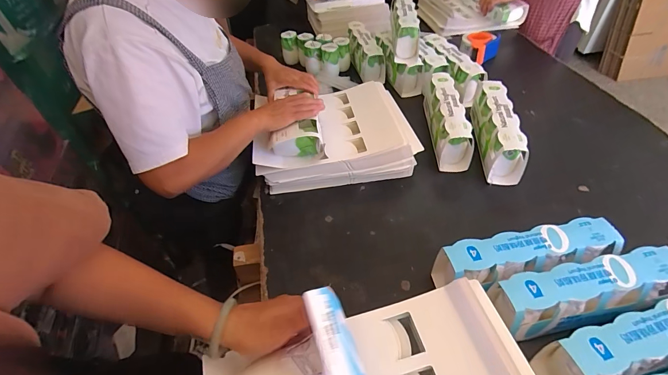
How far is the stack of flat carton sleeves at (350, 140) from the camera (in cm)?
80.8
